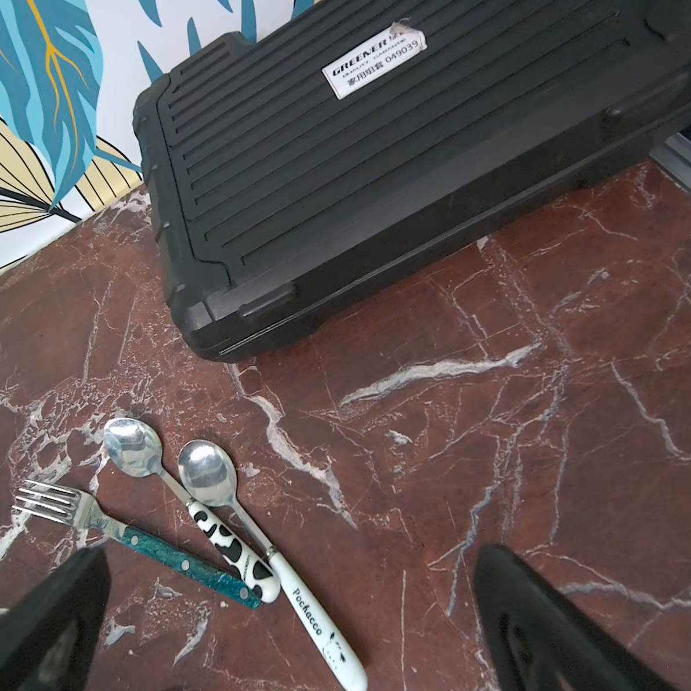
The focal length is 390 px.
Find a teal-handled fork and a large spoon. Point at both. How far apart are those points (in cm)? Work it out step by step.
Teal-handled fork: pixel (62, 503), depth ≈ 32.8 cm
Large spoon: pixel (132, 443), depth ≈ 29.9 cm
Offset in the image plane ≈ 8.8 cm
Depth offset = 32.8 − 29.9 = 2.9 cm
Straight-line distance = √(offset in the image plane² + depth offset²) = √(8.8² + 2.9²) = 9.3 cm
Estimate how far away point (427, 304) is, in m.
0.28
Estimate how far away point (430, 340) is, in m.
0.27
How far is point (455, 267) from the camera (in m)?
0.28
